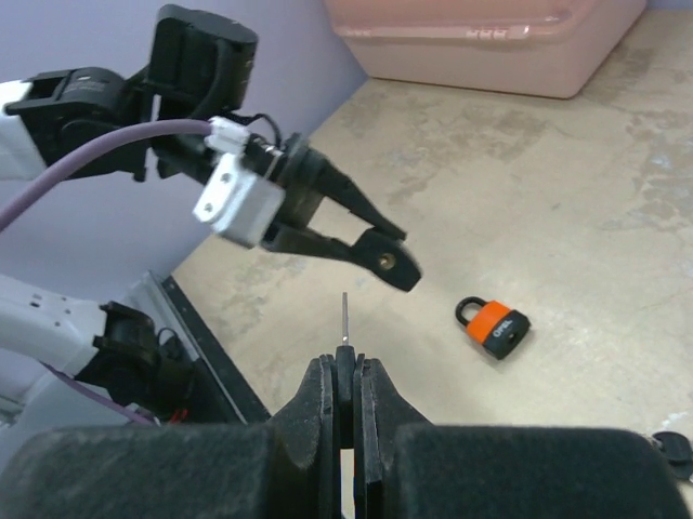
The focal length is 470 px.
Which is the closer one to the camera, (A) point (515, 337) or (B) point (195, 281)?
(A) point (515, 337)

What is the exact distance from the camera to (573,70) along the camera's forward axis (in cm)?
54.3

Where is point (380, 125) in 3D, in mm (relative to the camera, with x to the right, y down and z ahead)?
(54, -211, 747)

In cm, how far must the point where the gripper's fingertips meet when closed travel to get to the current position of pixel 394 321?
36.9

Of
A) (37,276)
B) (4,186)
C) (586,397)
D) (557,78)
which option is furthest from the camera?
(37,276)

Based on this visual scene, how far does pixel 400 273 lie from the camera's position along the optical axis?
36.2cm

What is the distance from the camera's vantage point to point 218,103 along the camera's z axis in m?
0.33

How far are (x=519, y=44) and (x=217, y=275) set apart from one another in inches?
20.36

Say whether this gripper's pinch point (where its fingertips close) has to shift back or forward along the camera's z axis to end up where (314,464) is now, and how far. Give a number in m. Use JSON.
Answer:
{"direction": "back", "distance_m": 0.106}

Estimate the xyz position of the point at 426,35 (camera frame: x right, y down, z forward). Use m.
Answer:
(0.106, -0.300, 0.629)

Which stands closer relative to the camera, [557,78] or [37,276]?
[557,78]

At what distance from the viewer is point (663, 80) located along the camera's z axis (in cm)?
52.6

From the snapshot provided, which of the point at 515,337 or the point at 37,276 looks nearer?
the point at 515,337

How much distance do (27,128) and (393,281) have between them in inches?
10.78

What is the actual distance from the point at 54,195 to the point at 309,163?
54.3 cm

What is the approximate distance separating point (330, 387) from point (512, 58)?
0.58 m

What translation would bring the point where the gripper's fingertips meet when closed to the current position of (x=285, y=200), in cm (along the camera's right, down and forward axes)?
(-4.4, -6.9, 18.3)

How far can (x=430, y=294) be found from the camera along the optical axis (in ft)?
1.67

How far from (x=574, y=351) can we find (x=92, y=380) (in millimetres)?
469

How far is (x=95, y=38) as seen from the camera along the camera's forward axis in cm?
64.0

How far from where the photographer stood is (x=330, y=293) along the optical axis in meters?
0.58

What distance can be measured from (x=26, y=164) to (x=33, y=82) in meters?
0.06

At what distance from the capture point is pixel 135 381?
0.50 metres

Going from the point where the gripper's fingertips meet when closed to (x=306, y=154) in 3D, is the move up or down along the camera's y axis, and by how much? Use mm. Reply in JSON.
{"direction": "up", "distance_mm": 100}

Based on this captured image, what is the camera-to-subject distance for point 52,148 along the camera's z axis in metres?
0.33

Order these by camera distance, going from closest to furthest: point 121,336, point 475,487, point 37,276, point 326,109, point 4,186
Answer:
point 475,487
point 121,336
point 4,186
point 37,276
point 326,109

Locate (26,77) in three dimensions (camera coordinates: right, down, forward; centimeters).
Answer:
(-41.6, -23.7, 61.6)
